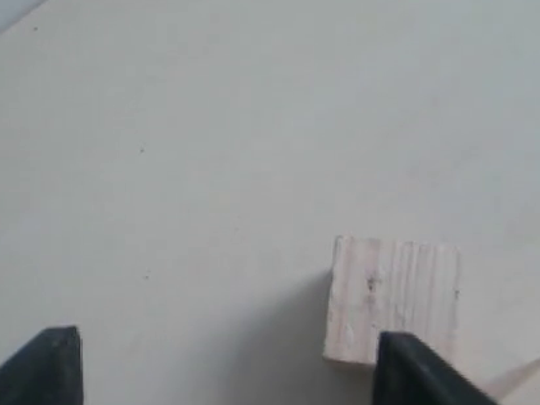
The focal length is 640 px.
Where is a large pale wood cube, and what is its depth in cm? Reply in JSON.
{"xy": [392, 285], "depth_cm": 25.1}
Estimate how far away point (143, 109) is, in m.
0.36
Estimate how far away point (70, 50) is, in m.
0.38
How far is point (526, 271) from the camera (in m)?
0.29
